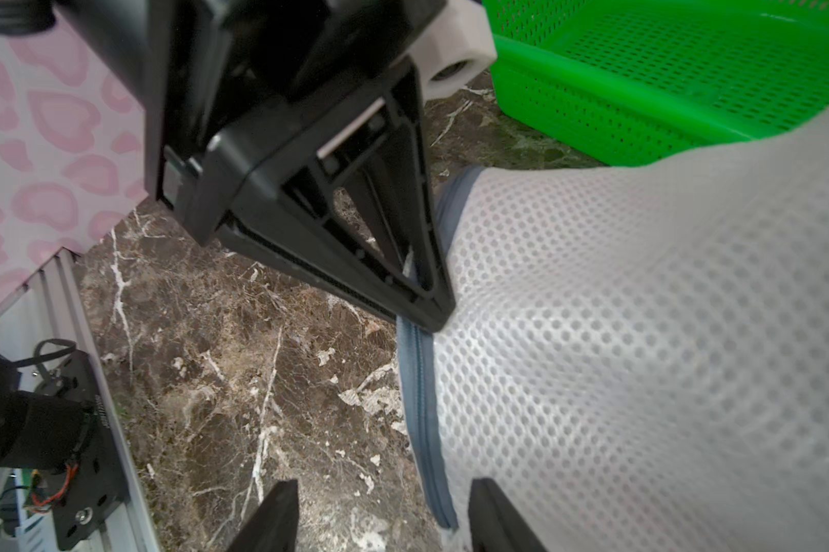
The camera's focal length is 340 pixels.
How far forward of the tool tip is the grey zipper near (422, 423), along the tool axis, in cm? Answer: 3.3 cm
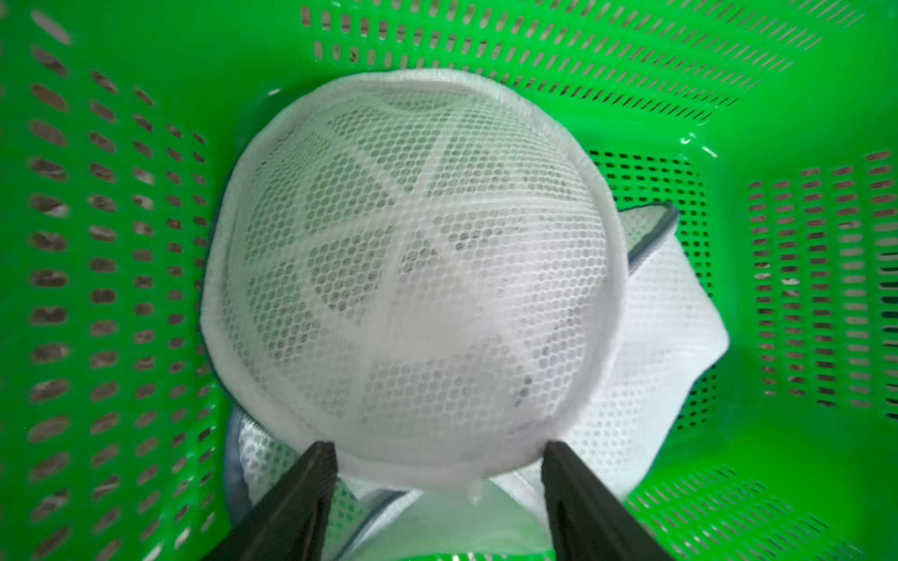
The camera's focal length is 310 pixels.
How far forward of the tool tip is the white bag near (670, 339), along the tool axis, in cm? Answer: 4.0 cm
